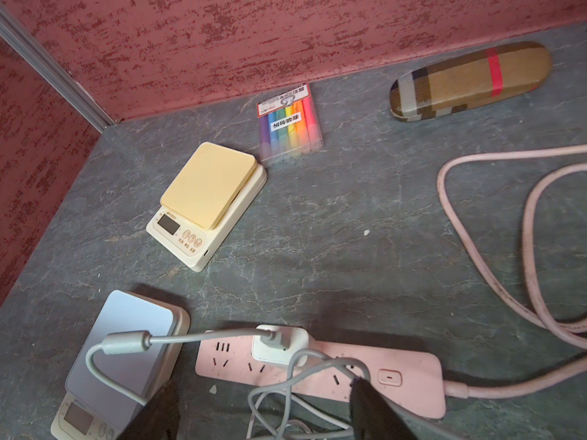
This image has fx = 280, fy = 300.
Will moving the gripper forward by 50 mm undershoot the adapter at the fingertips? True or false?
true
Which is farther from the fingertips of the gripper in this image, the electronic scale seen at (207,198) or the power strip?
the electronic scale
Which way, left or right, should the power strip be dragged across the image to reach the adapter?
left
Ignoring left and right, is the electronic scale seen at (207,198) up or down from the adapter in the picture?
up
